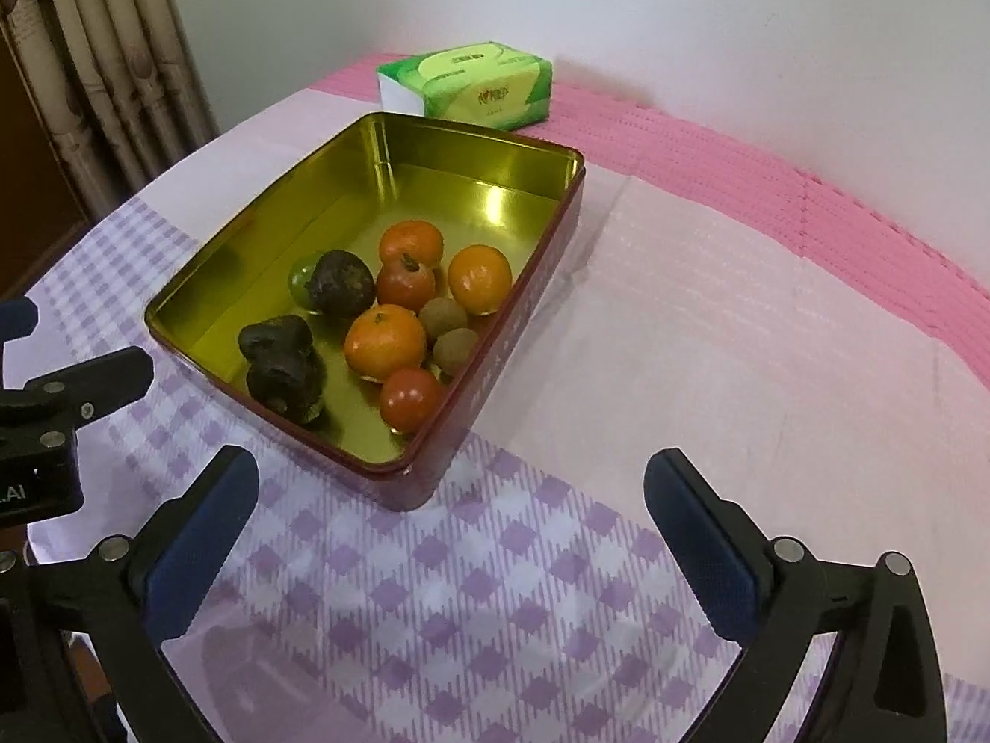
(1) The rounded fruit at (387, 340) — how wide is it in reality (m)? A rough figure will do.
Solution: around 0.04 metres
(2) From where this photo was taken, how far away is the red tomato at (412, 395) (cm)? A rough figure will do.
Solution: around 20 centimetres
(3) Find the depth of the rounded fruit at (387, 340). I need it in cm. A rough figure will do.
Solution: around 21 centimetres
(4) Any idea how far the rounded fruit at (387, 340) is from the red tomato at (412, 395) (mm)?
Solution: around 30 millimetres
